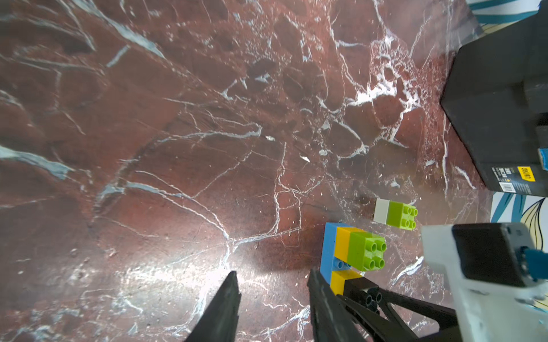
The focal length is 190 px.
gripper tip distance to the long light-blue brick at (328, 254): 159 millimeters
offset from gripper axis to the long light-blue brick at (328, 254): 67 millimeters right and 102 millimeters down
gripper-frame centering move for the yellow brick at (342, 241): 80 millimeters right and 80 millimeters down
